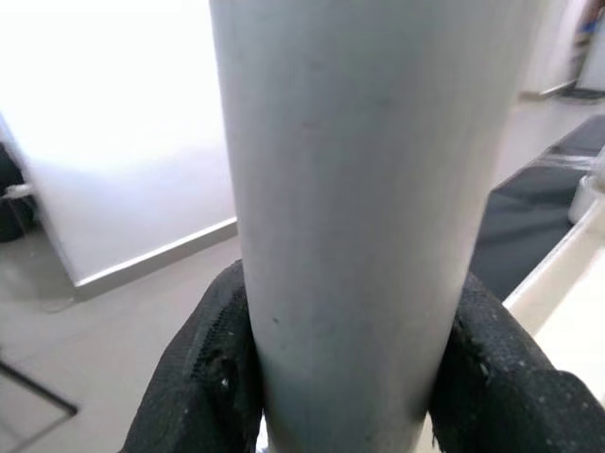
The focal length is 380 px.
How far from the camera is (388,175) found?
4.8cm

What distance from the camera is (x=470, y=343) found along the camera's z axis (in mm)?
61

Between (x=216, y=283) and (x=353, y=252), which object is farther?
(x=216, y=283)

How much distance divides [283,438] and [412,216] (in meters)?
0.052

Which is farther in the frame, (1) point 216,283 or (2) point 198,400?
(1) point 216,283

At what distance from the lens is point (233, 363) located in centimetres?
6.0

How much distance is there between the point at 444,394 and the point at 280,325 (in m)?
0.033

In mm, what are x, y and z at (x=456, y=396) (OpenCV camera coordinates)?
(26, 29, 64)

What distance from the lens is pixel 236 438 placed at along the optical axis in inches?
2.43

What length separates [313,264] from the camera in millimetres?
52

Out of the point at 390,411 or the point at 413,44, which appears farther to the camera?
the point at 390,411

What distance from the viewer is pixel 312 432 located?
68 millimetres

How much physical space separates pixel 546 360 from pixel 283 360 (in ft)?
0.137

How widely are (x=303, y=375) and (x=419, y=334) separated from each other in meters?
0.019

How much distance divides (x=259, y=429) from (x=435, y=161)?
5.6cm

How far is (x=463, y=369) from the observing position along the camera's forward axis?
6.2 centimetres

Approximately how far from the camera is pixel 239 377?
6.1 centimetres

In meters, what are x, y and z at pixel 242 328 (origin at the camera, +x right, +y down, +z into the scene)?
(-0.010, 0.018, 0.065)

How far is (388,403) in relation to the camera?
0.063 meters

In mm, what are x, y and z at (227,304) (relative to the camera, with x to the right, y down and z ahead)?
(-14, 15, 69)

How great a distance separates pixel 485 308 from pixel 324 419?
0.110ft
